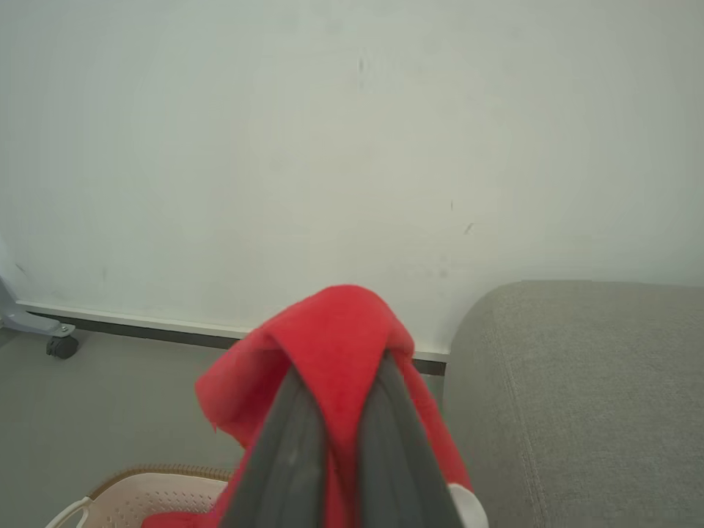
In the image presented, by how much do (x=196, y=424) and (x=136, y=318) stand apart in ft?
1.12

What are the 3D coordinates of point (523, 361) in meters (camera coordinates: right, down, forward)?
(0.175, 0.098, 0.348)

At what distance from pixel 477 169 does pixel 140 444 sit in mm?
761

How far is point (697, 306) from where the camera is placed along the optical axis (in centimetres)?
37.0

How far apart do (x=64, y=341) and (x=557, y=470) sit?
39.53 inches

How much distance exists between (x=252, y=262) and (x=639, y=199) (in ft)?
2.18

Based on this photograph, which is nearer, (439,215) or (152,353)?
(439,215)

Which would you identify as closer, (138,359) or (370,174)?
(370,174)

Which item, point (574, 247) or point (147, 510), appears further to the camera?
point (574, 247)

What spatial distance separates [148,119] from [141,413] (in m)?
0.56

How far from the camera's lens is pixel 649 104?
18.14 inches

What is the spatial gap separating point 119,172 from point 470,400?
2.382 ft

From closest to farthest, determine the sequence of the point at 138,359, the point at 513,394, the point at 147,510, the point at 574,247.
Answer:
the point at 513,394 < the point at 147,510 < the point at 574,247 < the point at 138,359

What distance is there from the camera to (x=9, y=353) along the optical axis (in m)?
0.85

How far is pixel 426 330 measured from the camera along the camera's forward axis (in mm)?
701

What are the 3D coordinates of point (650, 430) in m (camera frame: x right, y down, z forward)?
(0.230, 0.127, 0.250)

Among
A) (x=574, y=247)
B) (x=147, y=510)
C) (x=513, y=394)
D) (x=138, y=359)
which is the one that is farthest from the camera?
(x=138, y=359)

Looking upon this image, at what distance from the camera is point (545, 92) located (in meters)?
0.48

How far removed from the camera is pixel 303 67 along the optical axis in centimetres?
53.9

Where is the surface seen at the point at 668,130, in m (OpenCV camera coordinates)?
(0.429, -0.181, 0.468)

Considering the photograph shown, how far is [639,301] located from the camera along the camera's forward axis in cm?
38.9

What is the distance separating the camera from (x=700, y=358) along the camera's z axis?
300 millimetres

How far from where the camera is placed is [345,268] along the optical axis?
0.68 meters
